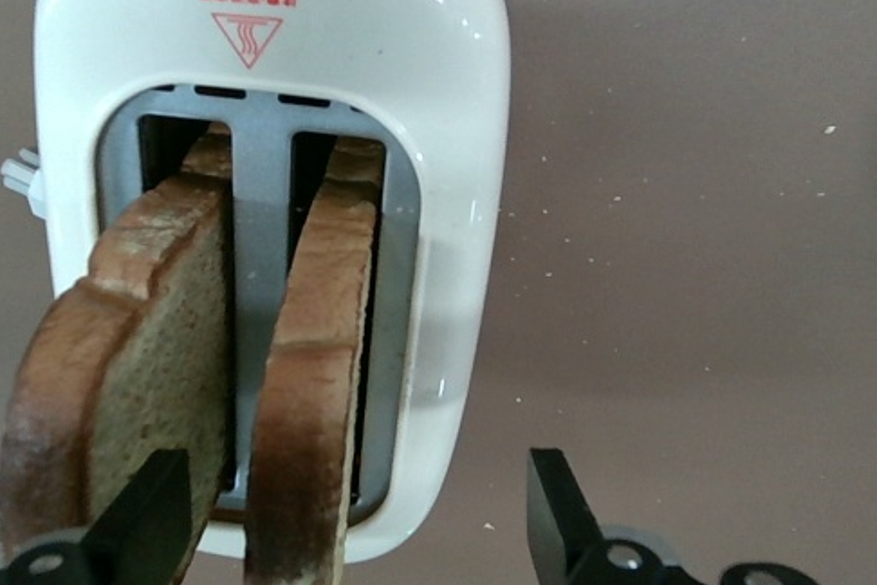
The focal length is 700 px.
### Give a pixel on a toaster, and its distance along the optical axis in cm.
[363, 4], 16.7 cm

